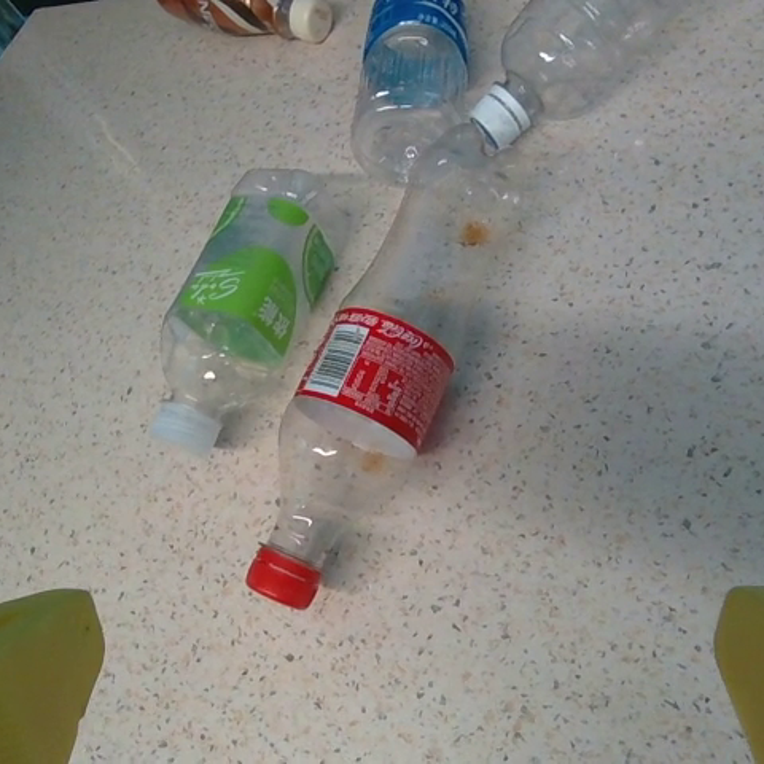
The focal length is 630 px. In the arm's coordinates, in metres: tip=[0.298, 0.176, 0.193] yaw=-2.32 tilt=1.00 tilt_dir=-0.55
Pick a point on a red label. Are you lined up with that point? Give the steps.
Red label: pixel (374, 366)
Going straight down, the gripper lands at: (542, 689)
Gap right in the image ≈ -0.049 m
Gap up in the image ≈ 0.121 m
Image right, in the arm's axes = (cos(yaw), sin(yaw)) = (cos(-2.32), sin(-2.32)) = (-0.681, -0.732)
Image up, in the arm's axes = (-sin(yaw), cos(yaw)) = (0.732, -0.681)
Move = gap right · image right + gap up · image up = -0.049 · (-0.681, -0.732) + 0.121 · (0.732, -0.681) = (0.122, -0.047) m
Target = tip + move = (0.298, 0.176) + (0.122, -0.047) = (0.420, 0.129) m
Length of the move = √(0.122² + (-0.047)²) = 0.131 m
Lined up (within 0.02 m)? 0.131 ≥ 0.02, so no
